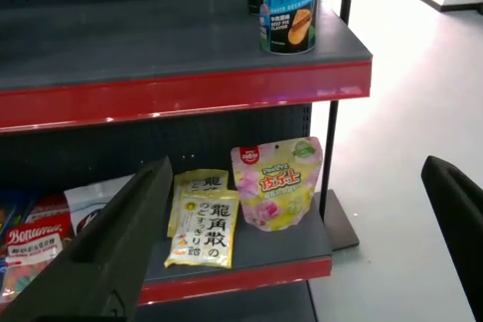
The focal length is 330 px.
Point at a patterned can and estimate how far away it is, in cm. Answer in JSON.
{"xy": [287, 15], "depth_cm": 34.1}
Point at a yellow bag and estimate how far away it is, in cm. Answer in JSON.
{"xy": [204, 179], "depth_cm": 81.2}
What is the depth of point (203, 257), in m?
0.66
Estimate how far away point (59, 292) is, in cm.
7.0
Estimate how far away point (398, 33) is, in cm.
253.3
